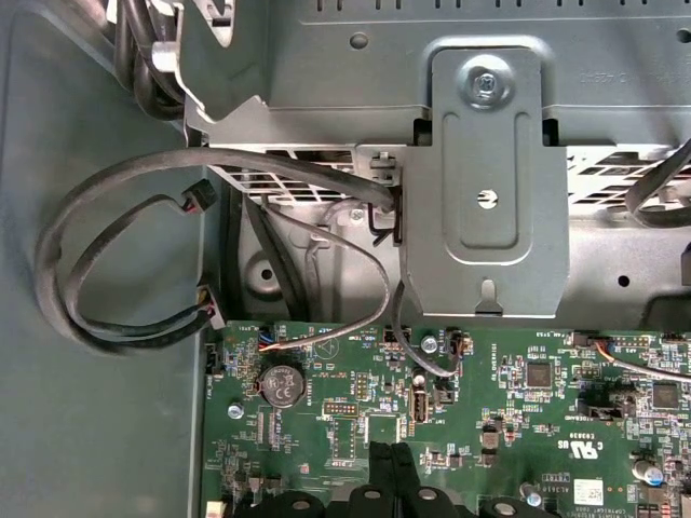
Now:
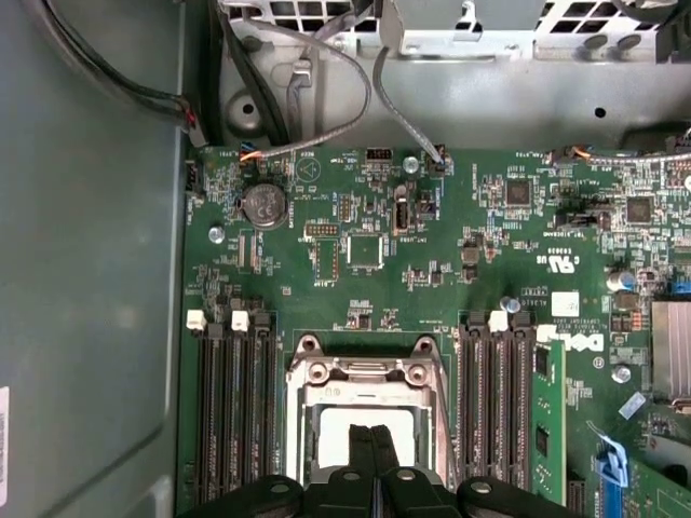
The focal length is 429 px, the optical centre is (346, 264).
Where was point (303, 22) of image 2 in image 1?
[322, 197]
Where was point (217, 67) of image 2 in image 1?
[236, 230]
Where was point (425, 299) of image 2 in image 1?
[443, 482]
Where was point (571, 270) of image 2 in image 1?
[594, 456]
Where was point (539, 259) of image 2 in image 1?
[560, 444]
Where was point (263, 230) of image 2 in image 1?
[282, 408]
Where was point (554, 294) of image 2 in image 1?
[577, 481]
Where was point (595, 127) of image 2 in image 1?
[618, 297]
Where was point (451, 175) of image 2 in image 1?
[470, 355]
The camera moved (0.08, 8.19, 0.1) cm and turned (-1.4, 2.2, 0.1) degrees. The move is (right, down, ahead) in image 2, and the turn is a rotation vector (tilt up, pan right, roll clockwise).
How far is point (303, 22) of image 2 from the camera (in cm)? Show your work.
Same point in image 1: (322, 197)
Lens distortion: small
Corrected for the turn = (322, 197) rotated by (1.4, -2.2, -0.1) degrees = (305, 186)
Parallax in y = 186 − 22 = 164 px
Pixels from centre = 186 − 264 = -78 px
Depth = (focal length × move down − pixels from centre × move ahead) ÷ parallax = (429 × 8.19 − (-78) × 0.1) ÷ 164 = (3513.51 − (-7.8)) ÷ 164 = 3521.31 ÷ 164 = 21.5 cm
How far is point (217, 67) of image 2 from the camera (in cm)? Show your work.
Same point in image 1: (236, 230)
Lens distortion: small
Corrected for the turn = (236, 230) rotated by (1.4, -2.2, -0.1) degrees = (218, 219)
Parallax in y = 219 − 67 = 152 px
Pixels from centre = 219 − 264 = -45 px
Depth = (focal length × move down − pixels from centre × move ahead) ÷ parallax = (429 × 8.19 − (-45) × 0.1) ÷ 152 = (3513.51 − (-4.5)) ÷ 152 = 3518.01 ÷ 152 = 23.1 cm
